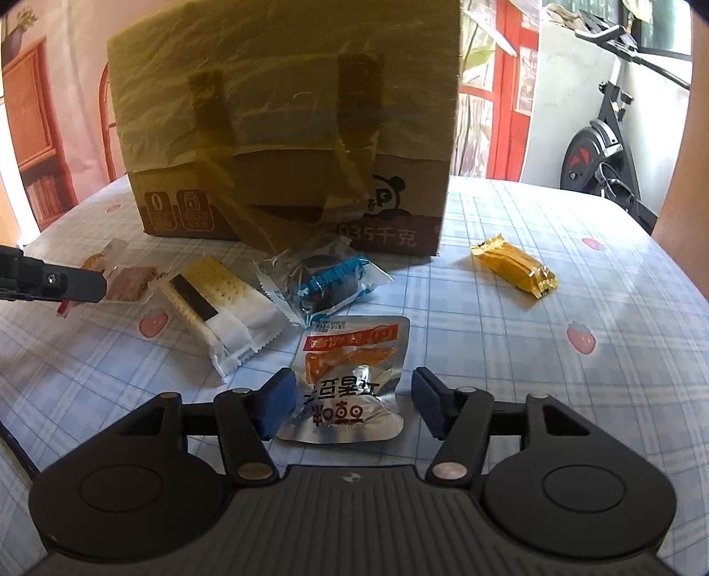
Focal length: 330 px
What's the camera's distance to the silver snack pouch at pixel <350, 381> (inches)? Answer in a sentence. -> It's roughly 5.2 inches from the lens.
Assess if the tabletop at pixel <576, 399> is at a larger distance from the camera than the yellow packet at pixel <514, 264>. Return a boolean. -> false
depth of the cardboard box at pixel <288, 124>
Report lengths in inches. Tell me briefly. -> 8.0 inches from the camera.
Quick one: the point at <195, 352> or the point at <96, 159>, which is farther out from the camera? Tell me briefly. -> Looks like the point at <96, 159>.
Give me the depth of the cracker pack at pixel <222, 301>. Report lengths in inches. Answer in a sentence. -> The cracker pack at pixel <222, 301> sits about 7.7 inches away.
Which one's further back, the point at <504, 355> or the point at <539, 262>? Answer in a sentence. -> The point at <539, 262> is deeper.
